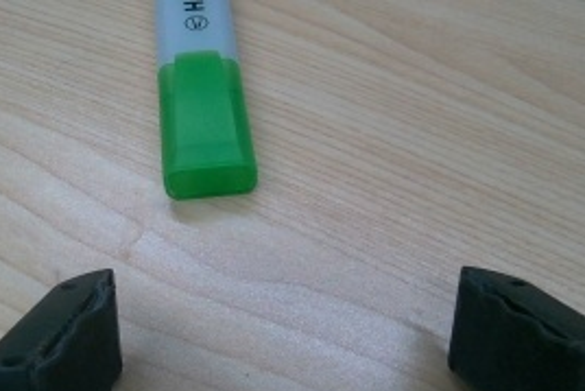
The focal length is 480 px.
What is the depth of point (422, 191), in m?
0.13
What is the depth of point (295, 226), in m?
0.13
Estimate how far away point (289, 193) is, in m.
0.13
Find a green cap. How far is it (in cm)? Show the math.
Position in the image: (208, 136)
Endpoints: (162, 127), (245, 121)
Apparent span = √((245 - 162)² + (127 - 121)²) = 83 px
True span ≈ 2.2 cm
Depth = focal length · true span / apparent span = 480 · 2.2 / 83 = 12.7 cm
